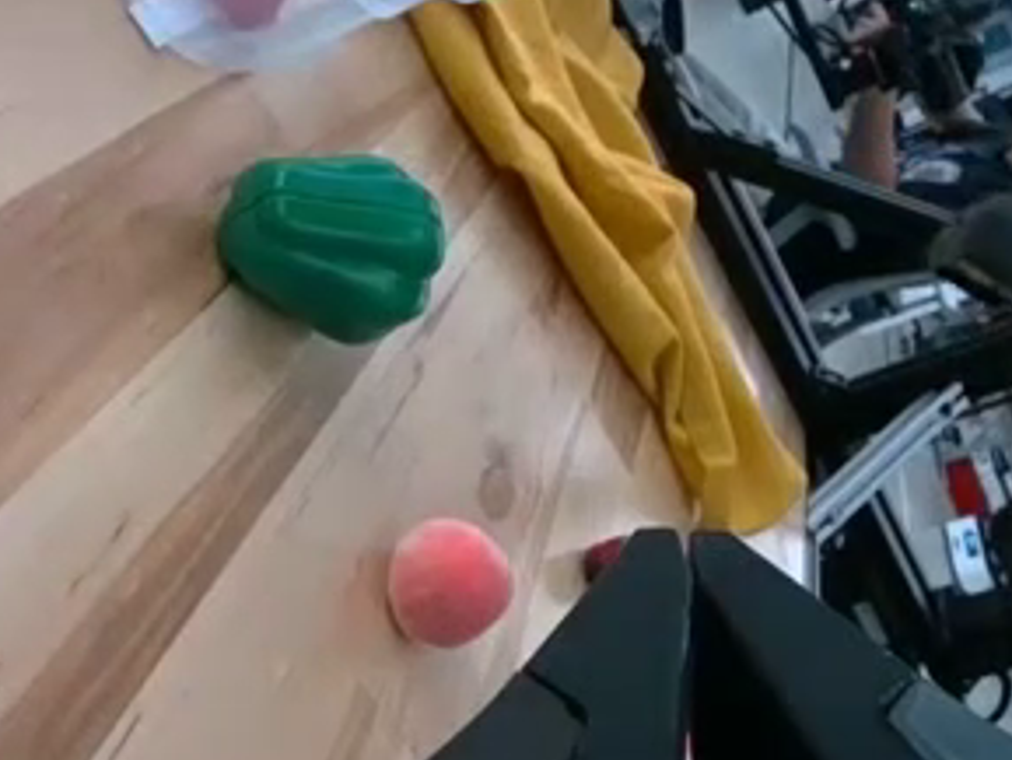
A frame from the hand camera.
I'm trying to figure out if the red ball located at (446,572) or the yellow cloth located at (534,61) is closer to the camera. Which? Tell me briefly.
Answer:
The red ball.
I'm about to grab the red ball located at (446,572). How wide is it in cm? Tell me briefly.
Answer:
About 3.2 centimeters, judging by the image.
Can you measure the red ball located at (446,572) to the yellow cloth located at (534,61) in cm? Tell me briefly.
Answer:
Roughly 28.0 centimeters in a straight line.
